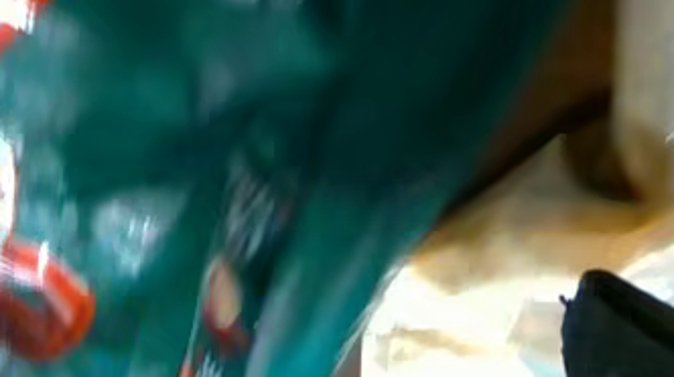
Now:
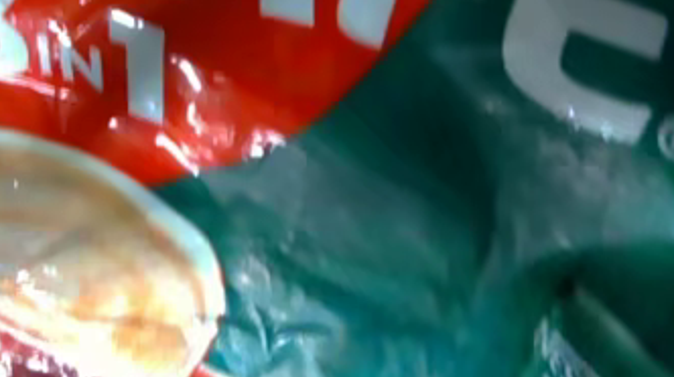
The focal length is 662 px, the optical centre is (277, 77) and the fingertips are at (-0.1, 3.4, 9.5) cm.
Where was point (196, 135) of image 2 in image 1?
out of view
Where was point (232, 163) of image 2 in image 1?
out of view
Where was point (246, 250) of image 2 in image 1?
[20, 129]
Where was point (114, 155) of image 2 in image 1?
out of view
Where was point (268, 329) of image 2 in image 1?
[55, 197]
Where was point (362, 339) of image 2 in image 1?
[122, 195]
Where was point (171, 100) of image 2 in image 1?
out of view
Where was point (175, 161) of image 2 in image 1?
out of view
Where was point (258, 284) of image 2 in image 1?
[36, 158]
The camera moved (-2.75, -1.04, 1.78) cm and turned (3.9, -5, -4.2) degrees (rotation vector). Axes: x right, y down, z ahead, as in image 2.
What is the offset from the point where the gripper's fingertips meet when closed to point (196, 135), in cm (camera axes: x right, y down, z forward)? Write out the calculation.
Same point in image 1: out of view, so can't triangulate
Depth by eye ≈ 8.1 cm
Right of the camera = (x - centre x) · depth / focal length = (196 - 277) · 8.1 / 662 = -1.0 cm
Down from the camera = (y - centre y) · depth / focal length = (135 - 77) · 8.1 / 662 = 0.7 cm
From the fingertips = (right, down, depth) - fingertips = (-1.0, 0.7, 8.1) - (-0.1, 3.4, 9.5) = (-0.9, -2.7, -1.4) cm
Between the fingers? no
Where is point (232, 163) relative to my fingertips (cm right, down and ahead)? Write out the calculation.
Same point in image 1: out of view, so can't triangulate
Depth by eye ≈ 8.1 cm
Right of the camera = (x - centre x) · depth / focal length = (232 - 277) · 8.1 / 662 = -0.6 cm
Down from the camera = (y - centre y) · depth / focal length = (163 - 77) · 8.1 / 662 = 1.1 cm
From the fingertips = (right, down, depth) - fingertips = (-0.6, 1.1, 8.1) - (-0.1, 3.4, 9.5) = (-0.5, -2.3, -1.4) cm
Between the fingers? no
